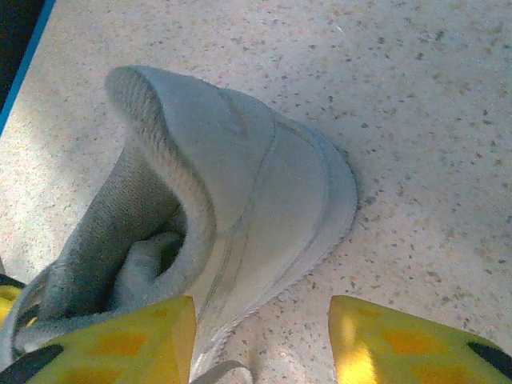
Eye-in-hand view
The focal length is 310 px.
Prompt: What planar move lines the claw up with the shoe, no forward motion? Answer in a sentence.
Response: Aiming the tool tip at the shoe without moving forward requires 0.004 m left and 0.013 m up.

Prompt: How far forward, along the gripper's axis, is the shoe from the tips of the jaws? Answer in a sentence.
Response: To be level with the shoe, the gripper must still advance 0.018 m.

